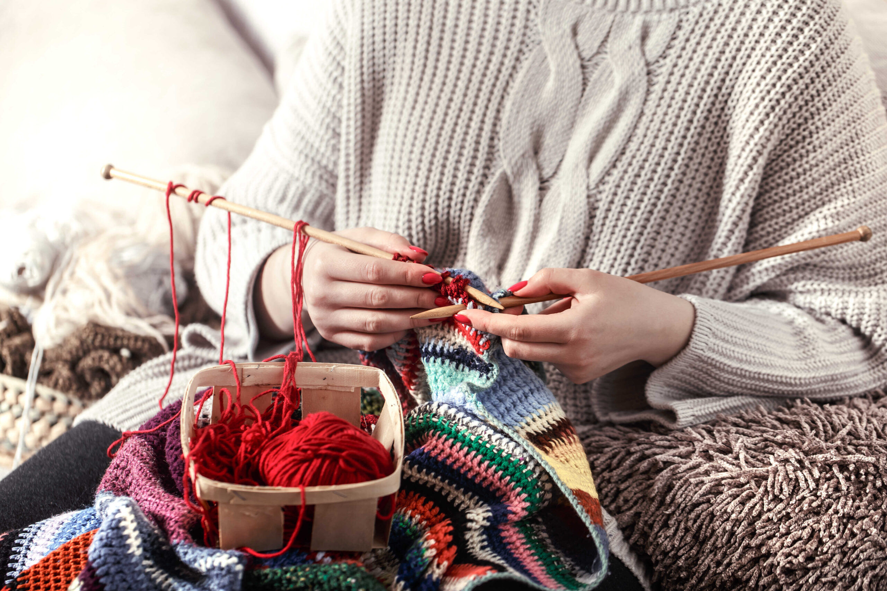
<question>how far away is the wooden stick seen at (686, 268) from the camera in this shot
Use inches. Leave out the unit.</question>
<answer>23.3</answer>
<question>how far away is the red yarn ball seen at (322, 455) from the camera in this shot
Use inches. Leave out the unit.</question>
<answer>18.5</answer>
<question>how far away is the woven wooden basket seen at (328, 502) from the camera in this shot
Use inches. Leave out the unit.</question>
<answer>17.8</answer>
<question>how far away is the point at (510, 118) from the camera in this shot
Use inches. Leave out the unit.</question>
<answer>28.8</answer>
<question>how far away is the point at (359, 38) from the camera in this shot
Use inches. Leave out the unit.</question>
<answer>29.3</answer>
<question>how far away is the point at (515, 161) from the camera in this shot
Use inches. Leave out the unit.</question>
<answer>29.0</answer>
